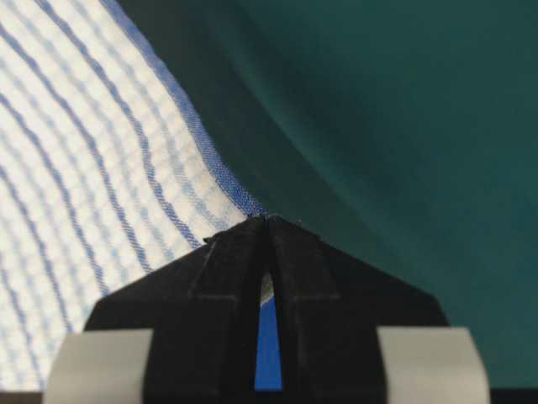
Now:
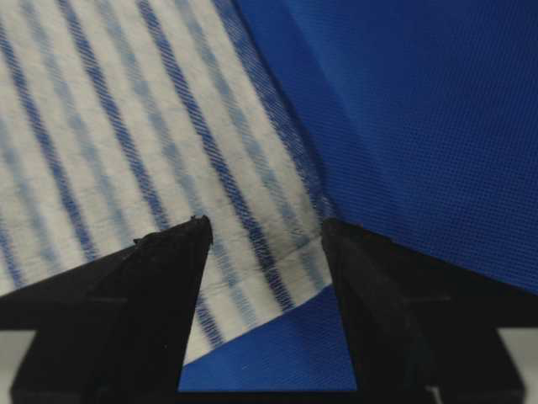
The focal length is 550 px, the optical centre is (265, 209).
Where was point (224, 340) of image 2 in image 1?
out of view
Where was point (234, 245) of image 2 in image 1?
out of view
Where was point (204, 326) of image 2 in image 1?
out of view
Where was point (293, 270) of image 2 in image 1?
out of view
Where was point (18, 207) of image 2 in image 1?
out of view
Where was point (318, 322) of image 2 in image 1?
out of view
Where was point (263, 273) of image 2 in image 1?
out of view
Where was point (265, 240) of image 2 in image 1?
out of view
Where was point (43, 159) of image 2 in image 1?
out of view
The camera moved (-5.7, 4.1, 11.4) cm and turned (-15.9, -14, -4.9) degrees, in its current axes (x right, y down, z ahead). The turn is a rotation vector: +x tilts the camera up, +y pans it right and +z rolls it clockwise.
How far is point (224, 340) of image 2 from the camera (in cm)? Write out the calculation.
In image 1: out of view, so can't triangulate
Depth by eye ≈ 19.6 cm
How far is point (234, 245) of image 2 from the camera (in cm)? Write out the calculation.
In image 1: out of view, so can't triangulate
Depth by eye ≈ 19.8 cm
